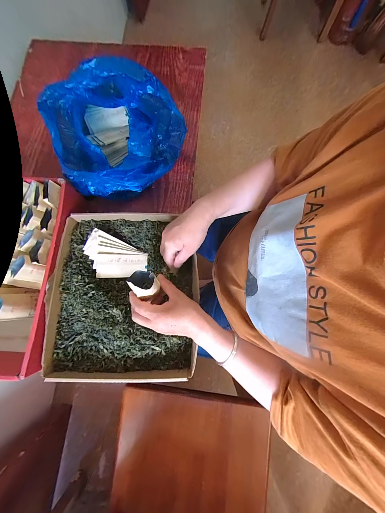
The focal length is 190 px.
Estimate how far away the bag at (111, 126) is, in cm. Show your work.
Opposite edges: (73, 71), (151, 185)
True span ≈ 34.2 cm
Apparent span = √((151 - 73)² + (185 - 71)²) = 138 px
Distance = focal length · true span / apparent span = 190 · 34.2 / 138 = 47.1 cm
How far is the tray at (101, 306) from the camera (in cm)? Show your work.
Opposite edges: (119, 212), (119, 383)
True span ≈ 36.8 cm
Apparent span = 383 - 212 = 171 px
Distance = focal length · true span / apparent span = 190 · 36.8 / 171 = 40.9 cm
